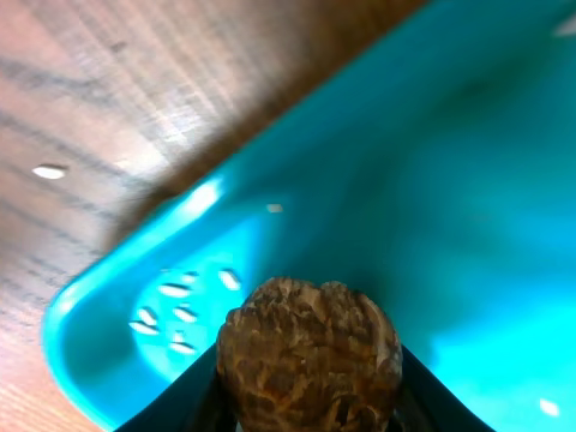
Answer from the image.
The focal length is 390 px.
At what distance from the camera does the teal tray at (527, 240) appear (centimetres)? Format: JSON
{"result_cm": 7.7}
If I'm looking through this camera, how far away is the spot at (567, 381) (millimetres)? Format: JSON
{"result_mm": 102}
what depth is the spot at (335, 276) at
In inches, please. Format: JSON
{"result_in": 3.5}
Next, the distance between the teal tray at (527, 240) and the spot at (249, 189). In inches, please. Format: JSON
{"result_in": 2.3}
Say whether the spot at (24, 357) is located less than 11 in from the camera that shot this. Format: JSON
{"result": true}
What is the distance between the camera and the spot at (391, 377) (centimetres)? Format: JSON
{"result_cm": 6.9}
